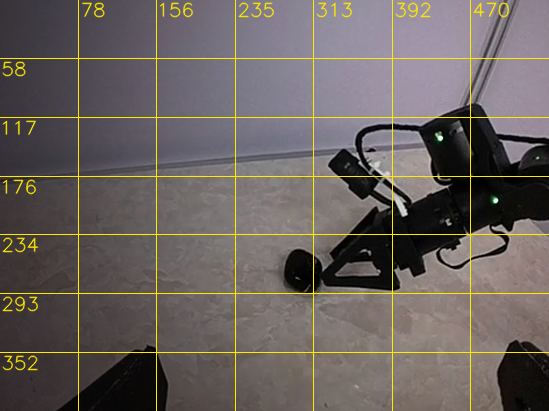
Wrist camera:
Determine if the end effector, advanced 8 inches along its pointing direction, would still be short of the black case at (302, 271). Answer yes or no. yes
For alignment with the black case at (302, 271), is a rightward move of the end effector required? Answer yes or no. no
